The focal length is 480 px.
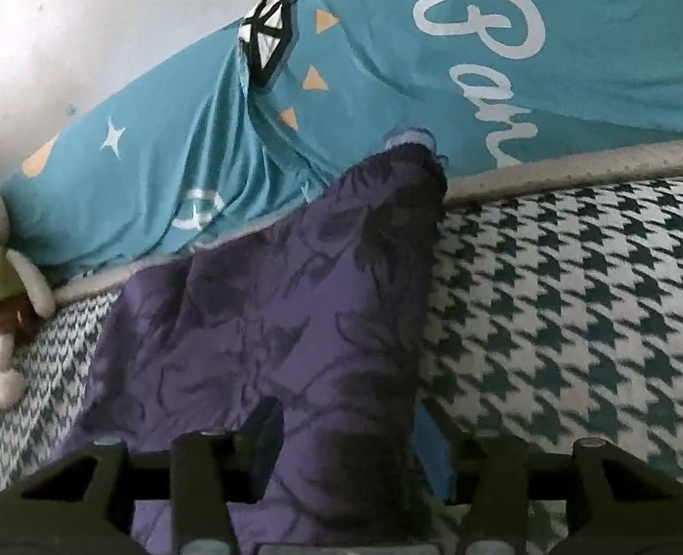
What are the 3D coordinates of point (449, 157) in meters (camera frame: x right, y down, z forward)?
(0.077, -0.086, 0.335)

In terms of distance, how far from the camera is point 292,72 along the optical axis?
350 millimetres

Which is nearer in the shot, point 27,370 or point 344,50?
point 344,50

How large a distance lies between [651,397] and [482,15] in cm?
25.5

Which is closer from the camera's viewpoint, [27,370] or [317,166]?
[317,166]

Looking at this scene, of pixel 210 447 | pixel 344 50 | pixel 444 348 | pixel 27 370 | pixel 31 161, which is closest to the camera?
pixel 210 447

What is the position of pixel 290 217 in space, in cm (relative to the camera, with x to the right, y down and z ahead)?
(-3.4, -4.0, 31.8)

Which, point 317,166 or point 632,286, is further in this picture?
point 317,166

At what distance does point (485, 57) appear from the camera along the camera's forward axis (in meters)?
0.293

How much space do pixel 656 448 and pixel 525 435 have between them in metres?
0.058

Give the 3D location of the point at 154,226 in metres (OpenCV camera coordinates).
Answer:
(-0.196, -0.054, 0.479)

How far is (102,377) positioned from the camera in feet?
0.897

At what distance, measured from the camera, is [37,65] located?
0.535 m

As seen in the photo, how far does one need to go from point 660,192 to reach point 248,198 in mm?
325

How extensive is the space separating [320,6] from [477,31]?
0.392ft

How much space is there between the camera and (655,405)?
0.541 feet

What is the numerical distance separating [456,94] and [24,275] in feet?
1.797

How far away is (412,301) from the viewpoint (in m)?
0.217

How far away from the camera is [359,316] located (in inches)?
8.25

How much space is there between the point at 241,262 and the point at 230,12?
0.291 meters

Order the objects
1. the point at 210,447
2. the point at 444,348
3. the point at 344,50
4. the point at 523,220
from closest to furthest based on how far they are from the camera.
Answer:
the point at 210,447 < the point at 444,348 < the point at 523,220 < the point at 344,50

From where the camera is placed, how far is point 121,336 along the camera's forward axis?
299 millimetres

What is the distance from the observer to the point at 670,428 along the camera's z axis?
0.155 metres
